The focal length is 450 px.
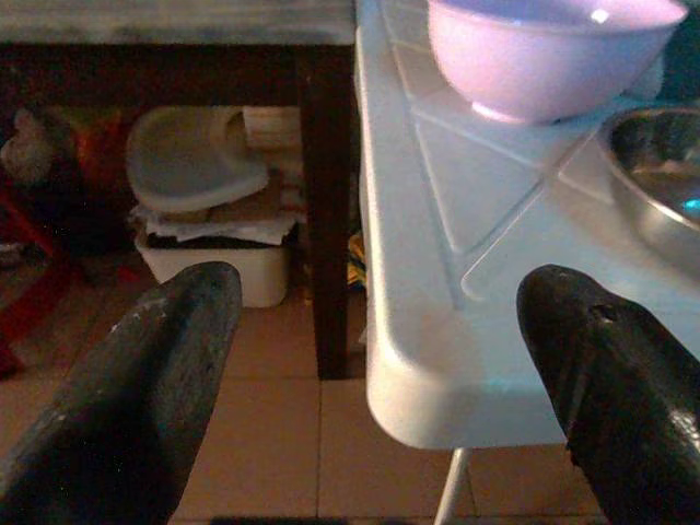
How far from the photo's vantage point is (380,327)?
15.9cm

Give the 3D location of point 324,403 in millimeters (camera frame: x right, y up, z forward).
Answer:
(-60, -291, 905)

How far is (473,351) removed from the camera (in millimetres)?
149

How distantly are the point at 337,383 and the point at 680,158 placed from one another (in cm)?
79.1

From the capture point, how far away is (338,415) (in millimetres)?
886

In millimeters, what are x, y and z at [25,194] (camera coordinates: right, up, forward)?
(-759, 152, 1025)

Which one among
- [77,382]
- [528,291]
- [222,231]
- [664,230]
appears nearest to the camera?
[77,382]

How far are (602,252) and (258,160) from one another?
35.67 inches

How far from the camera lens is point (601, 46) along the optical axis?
0.212m

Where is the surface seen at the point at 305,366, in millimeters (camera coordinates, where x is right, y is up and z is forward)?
(-103, -231, 962)

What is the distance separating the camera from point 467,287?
0.171 m

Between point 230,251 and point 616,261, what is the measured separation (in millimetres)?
837

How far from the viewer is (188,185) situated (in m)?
0.933

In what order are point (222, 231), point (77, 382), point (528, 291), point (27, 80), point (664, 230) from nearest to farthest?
point (77, 382)
point (528, 291)
point (664, 230)
point (27, 80)
point (222, 231)

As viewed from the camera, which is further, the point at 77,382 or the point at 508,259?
the point at 508,259

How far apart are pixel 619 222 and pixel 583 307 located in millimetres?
152

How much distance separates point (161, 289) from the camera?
0.080 meters

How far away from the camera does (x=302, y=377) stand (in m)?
0.945

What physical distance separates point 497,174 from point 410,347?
12.6cm

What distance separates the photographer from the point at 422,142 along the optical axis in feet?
0.851

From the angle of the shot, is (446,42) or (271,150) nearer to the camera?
(446,42)

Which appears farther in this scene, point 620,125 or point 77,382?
point 620,125

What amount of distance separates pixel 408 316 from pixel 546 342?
7.5cm
